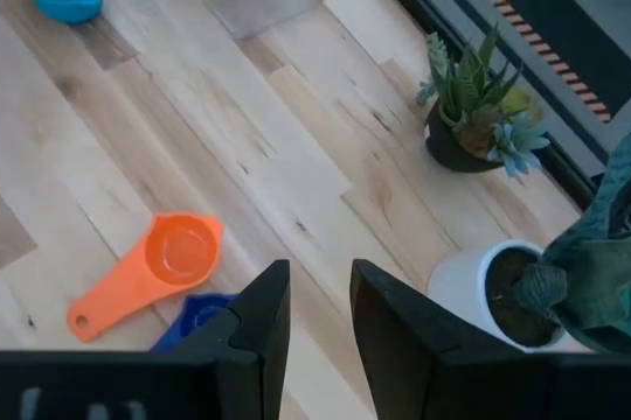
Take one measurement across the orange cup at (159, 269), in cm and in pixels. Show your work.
Real size ≈ 12.1 cm
Edge pixels: (100, 333), (209, 216)
Size in pixels = √((209 - 100)² + (333 - 216)²) = 160 px
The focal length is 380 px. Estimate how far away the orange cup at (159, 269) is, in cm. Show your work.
Distance = focal length × real size / size in pixels = 380 × 12.1 / 160 = 28.7 cm
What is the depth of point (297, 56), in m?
0.418
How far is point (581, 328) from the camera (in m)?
0.252
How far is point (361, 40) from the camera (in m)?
0.447
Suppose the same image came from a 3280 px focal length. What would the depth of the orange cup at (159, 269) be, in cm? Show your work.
Distance = focal length × real size / size in pixels = 3280 × 12.1 / 160 = 248.1 cm
